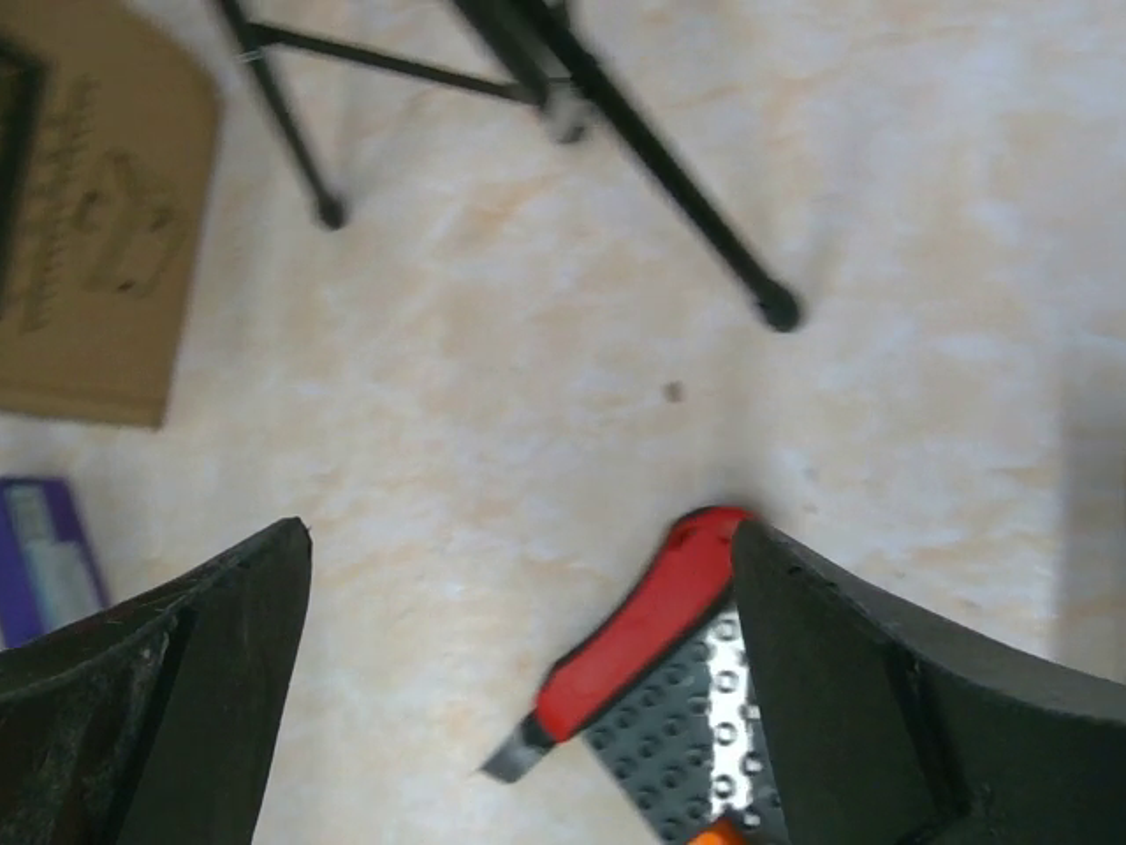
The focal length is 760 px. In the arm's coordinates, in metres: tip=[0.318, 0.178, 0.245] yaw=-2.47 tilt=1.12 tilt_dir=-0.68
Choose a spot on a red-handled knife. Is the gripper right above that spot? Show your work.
Red-handled knife: at (679, 594)
Going straight down, the gripper lands at: (731, 562)
Gap right in the image ≈ -0.019 m
Gap up in the image ≈ -0.014 m
Image right, in the arm's axes = (cos(yaw), sin(yaw)) = (cos(-2.47), sin(-2.47)) = (-0.783, -0.622)
Image up, in the arm's axes = (-sin(yaw), cos(yaw)) = (0.622, -0.783)
Move = gap right × image right + gap up × image up = -0.019 × (-0.783, -0.622) + (-0.014) × (0.622, -0.783) = (0.006, 0.023) m
New position = tip + move = (0.318, 0.178) + (0.006, 0.023) = (0.324, 0.201) m
Distance to move = √(0.006² + 0.023²) = 0.024 m
Lined up (within 0.02 m)? 0.024 ≥ 0.02, so no
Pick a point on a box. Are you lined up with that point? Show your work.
Box: at (6, 122)
Going straight down, the gripper lands at: (731, 562)
Gap right in the image ≈ -0.328 m
Gap up in the image ≈ 0.219 m
Image right, in the arm's axes = (cos(yaw), sin(yaw)) = (cos(-2.47), sin(-2.47)) = (-0.783, -0.622)
Image up, in the arm's axes = (-sin(yaw), cos(yaw)) = (0.622, -0.783)
Move = gap right × image right + gap up × image up = -0.328 × (-0.783, -0.622) + 0.219 × (0.622, -0.783) = (0.393, 0.033) m
New position = tip + move = (0.318, 0.178) + (0.393, 0.033) = (0.711, 0.211) m
Distance to move = √(0.393² + 0.033²) = 0.394 m
Lined up (within 0.02 m)? 0.394 ≥ 0.02, so no
